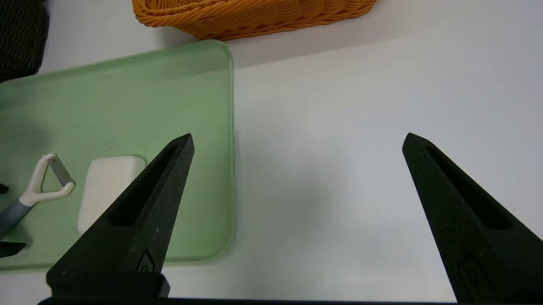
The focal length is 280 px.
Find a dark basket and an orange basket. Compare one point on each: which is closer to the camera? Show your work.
Dark basket: at (23, 13), depth ≈ 39.9 cm
Orange basket: at (219, 19), depth ≈ 29.8 cm
Comparison: 29.8 < 39.9
Closer to the camera: orange basket
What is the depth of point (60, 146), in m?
0.36
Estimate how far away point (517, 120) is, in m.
0.26
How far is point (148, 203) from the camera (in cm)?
7.7
